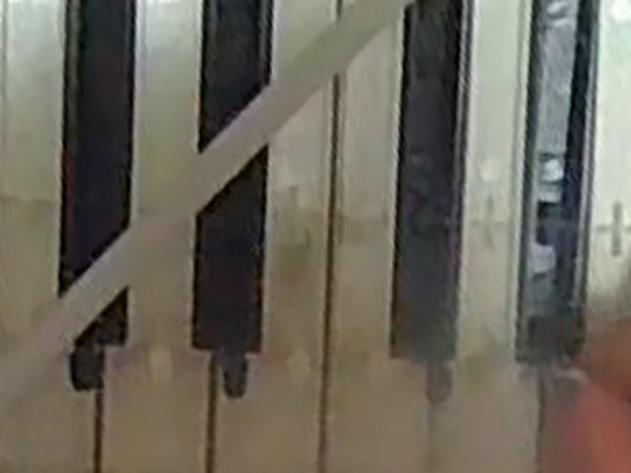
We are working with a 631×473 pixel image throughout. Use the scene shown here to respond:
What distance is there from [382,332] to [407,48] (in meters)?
0.060

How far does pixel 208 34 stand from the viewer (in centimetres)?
33.2

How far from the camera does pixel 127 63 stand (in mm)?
330

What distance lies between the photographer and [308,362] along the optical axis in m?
0.337

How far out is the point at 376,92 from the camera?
0.337 metres

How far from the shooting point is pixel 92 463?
1.093ft

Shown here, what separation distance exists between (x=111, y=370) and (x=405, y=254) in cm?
6.7

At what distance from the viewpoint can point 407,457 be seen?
34.0 cm

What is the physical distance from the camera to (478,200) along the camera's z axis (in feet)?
1.117

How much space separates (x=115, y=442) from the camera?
334 millimetres

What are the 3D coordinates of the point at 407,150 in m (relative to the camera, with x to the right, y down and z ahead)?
(0.020, -0.018, 0.338)

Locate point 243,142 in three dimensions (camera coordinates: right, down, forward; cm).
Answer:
(-1.5, -2.0, 33.4)

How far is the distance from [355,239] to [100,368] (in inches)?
2.37

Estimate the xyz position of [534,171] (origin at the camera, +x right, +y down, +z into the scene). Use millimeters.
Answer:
(47, -14, 343)

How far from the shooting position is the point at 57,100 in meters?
0.329

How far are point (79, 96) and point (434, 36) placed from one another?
7.5 cm

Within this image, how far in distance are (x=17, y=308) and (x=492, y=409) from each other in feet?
0.338

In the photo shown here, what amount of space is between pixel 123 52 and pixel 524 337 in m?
0.104
